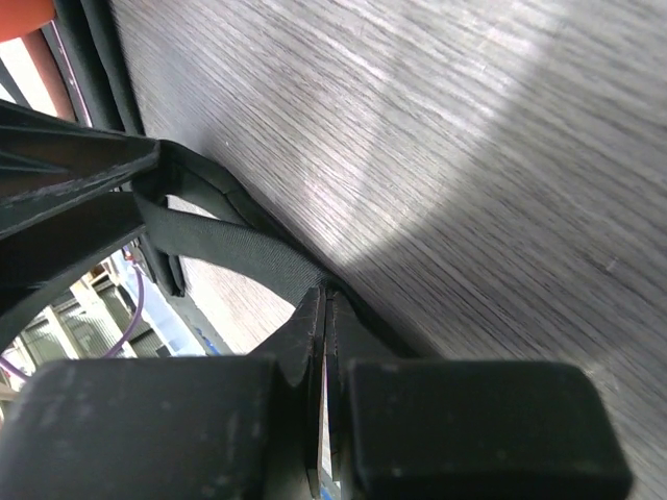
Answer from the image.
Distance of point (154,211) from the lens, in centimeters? 17 cm
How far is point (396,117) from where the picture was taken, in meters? 0.09 m
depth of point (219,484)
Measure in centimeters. 3 cm
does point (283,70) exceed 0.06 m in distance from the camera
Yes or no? yes
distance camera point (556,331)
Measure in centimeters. 9 cm
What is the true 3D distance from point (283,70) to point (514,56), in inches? 3 in
